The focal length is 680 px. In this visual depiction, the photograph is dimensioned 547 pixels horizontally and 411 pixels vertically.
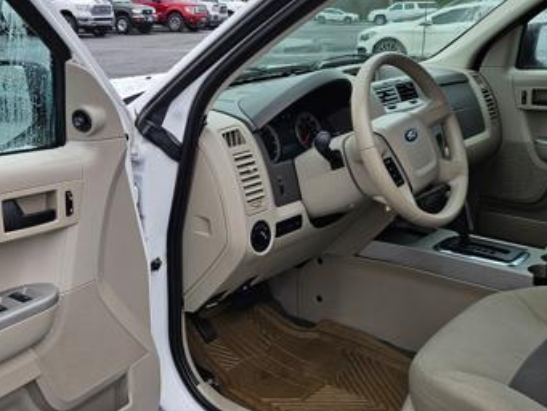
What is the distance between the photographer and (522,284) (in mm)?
2342

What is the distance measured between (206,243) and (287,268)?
62 cm

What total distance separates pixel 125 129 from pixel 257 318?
129 cm

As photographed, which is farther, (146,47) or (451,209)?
(146,47)

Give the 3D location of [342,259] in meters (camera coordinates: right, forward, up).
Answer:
(0.25, 2.63, -0.20)

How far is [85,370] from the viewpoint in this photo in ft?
4.70

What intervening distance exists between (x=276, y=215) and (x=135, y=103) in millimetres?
604

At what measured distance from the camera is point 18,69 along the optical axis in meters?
1.35

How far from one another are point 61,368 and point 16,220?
326 mm

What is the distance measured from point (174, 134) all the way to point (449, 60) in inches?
87.8

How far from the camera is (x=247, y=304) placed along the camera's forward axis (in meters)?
2.64

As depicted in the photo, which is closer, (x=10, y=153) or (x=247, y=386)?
(x=10, y=153)

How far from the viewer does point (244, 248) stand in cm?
193

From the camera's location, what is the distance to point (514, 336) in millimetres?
1881

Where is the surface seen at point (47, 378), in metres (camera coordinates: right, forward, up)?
(-0.46, 1.34, -0.35)

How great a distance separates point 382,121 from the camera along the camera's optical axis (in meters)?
2.15

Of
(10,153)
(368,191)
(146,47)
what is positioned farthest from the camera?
(146,47)

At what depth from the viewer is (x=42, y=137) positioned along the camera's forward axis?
1.40 meters

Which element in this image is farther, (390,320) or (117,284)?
(390,320)

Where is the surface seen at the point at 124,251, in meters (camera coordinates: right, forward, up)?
(-0.35, 1.54, -0.11)

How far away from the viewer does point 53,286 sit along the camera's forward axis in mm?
1365

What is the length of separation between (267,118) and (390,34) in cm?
114

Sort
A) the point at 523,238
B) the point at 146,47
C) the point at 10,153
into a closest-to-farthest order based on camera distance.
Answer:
the point at 10,153, the point at 523,238, the point at 146,47
